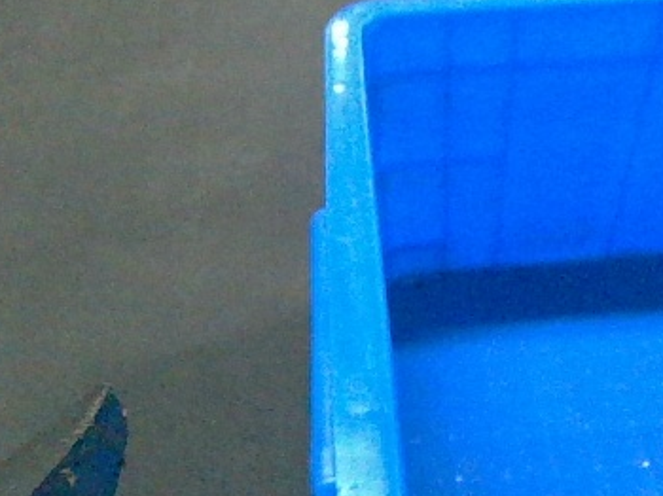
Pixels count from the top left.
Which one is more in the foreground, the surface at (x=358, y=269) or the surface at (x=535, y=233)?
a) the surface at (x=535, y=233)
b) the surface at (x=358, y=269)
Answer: b
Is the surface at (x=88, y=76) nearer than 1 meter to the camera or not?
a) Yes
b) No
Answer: a
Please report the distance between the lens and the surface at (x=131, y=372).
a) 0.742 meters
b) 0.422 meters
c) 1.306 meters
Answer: b
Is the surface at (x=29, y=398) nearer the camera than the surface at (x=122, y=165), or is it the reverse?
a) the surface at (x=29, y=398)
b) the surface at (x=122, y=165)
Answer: a
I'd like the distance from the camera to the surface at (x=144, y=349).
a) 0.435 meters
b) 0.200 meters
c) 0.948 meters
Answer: a
